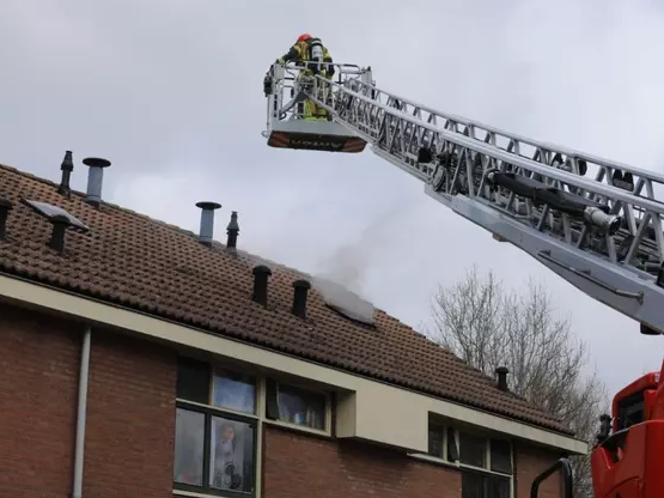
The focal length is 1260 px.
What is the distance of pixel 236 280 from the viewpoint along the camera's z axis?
1894 cm

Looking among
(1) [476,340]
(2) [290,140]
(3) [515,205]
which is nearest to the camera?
(3) [515,205]

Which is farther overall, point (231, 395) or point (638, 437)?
point (231, 395)

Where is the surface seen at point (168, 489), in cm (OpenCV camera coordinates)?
(-187, 273, 1447)

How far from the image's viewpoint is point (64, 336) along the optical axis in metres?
13.7

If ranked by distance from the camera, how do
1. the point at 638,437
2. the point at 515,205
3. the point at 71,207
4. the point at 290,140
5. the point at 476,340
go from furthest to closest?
the point at 476,340 → the point at 290,140 → the point at 71,207 → the point at 515,205 → the point at 638,437

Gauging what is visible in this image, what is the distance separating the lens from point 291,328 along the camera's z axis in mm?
17524

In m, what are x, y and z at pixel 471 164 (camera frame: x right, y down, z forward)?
(1.73, -1.04, 15.59)

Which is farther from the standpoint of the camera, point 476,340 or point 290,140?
point 476,340

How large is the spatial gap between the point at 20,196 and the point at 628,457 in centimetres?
1080

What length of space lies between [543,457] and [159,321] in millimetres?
8885

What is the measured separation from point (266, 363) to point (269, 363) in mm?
68

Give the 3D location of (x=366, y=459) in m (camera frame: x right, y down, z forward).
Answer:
(0.48, 2.90, 17.44)

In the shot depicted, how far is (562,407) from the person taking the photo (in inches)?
1477

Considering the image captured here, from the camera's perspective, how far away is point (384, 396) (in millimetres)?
17531

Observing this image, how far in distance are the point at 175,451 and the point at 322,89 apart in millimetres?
9243

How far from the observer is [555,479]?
68.6 ft

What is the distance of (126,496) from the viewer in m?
13.9

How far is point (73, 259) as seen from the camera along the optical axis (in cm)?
1495

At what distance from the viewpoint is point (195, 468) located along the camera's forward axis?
49.4 feet

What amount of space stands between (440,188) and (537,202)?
329 cm

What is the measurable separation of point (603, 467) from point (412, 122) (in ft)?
32.1
